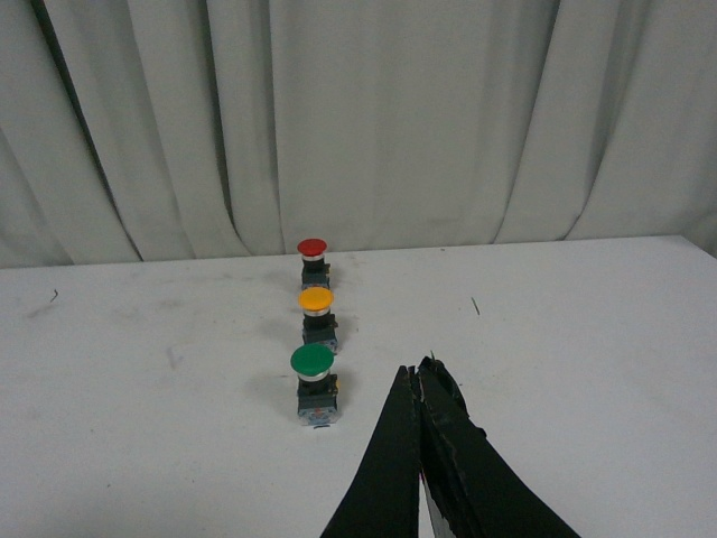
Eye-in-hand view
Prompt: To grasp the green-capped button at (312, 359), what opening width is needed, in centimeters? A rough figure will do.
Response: 4 centimeters.

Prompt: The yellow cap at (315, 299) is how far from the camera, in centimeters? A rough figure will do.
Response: 47 centimeters.

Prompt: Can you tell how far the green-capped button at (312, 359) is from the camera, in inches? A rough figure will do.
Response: 15 inches.

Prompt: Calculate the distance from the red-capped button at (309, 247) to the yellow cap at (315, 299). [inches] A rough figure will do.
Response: 5 inches.

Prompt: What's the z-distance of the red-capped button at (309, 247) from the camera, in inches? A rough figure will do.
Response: 23 inches.

